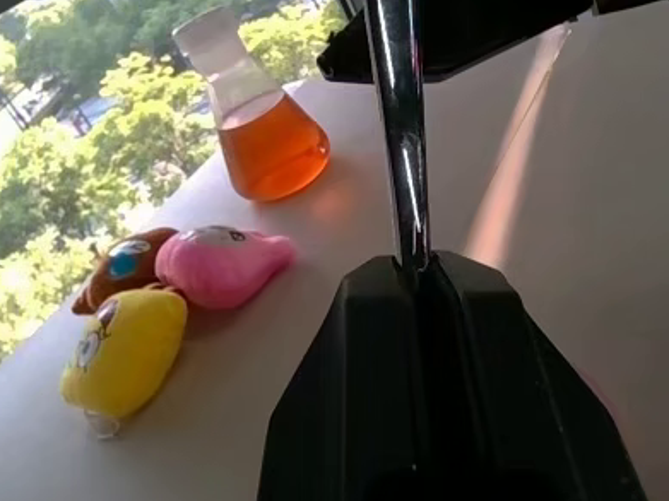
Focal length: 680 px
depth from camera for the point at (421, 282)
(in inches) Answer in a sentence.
The image puts the point at (421, 282) at a depth of 3.4 inches.
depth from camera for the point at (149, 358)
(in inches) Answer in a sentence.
The image puts the point at (149, 358) at a depth of 16.6 inches.
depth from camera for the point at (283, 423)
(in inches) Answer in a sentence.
The image puts the point at (283, 423) at a depth of 2.8 inches.
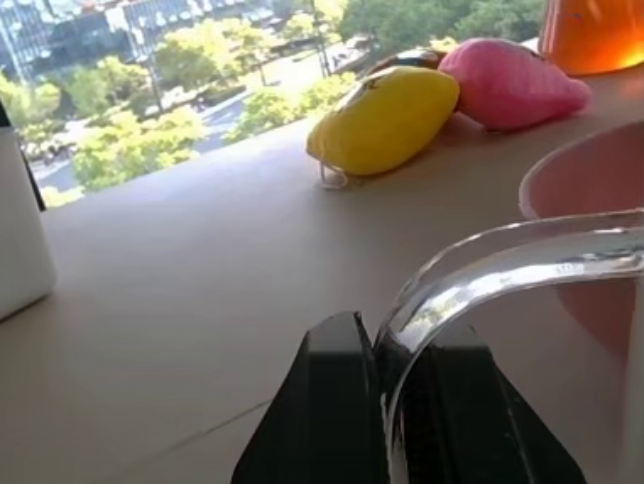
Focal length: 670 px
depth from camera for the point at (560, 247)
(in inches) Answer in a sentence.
The image puts the point at (560, 247) at a depth of 3.2 inches.
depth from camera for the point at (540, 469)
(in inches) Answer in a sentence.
The image puts the point at (540, 469) at a depth of 2.5 inches.
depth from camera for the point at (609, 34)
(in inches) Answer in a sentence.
The image puts the point at (609, 34) at a depth of 19.8 inches.
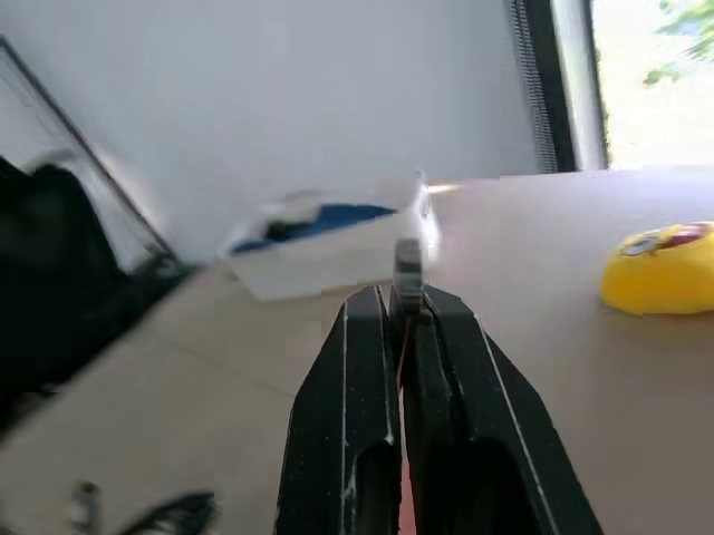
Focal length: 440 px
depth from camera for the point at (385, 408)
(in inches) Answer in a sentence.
The image puts the point at (385, 408) at a depth of 2.4 inches.
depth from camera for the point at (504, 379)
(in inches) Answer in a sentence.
The image puts the point at (504, 379) at a depth of 2.5 inches.
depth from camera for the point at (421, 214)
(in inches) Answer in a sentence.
The image puts the point at (421, 214) at a depth of 18.9 inches.
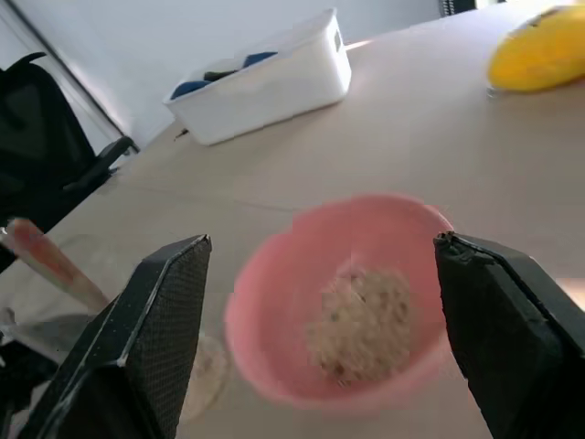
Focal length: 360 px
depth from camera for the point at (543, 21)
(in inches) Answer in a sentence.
The image puts the point at (543, 21) at a depth of 11.2 inches.
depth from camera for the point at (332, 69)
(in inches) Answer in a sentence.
The image puts the point at (332, 69) at a depth of 17.9 inches.
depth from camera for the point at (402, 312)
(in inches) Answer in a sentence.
The image puts the point at (402, 312) at a depth of 7.4 inches.
